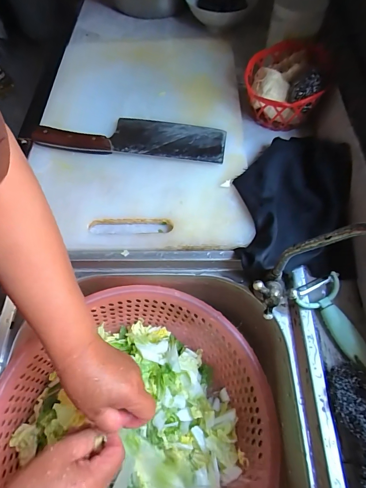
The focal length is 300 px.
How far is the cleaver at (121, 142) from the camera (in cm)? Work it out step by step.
Opposite edges: (34, 129), (225, 144)
Actual size ≈ 30.9 cm
Size in the image = √((225 - 34)² + (144 - 129)²) = 192 px
Distance = focal length × actual size / size in the image = 300 × 30.9 / 192 = 48.3 cm
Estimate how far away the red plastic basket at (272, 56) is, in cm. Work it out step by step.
Opposite edges: (287, 39), (287, 129)
Actual size ≈ 14.8 cm
Size in the image = 129 - 39 = 90 px
Distance = focal length × actual size / size in the image = 300 × 14.8 / 90 = 49.3 cm
